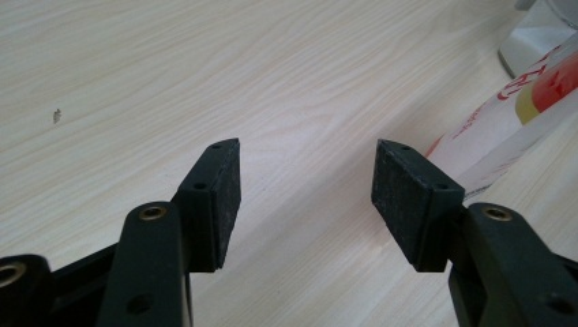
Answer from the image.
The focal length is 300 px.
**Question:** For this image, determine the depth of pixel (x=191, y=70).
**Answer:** About 28.5 cm

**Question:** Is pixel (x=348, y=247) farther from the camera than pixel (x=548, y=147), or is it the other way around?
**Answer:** Pixel (x=548, y=147)

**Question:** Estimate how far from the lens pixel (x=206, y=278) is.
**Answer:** About 19.3 cm

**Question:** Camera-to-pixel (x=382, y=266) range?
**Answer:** About 20.4 cm

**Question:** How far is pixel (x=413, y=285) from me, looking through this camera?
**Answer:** About 19.9 cm

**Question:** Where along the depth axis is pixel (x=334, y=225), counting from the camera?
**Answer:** About 21.7 cm

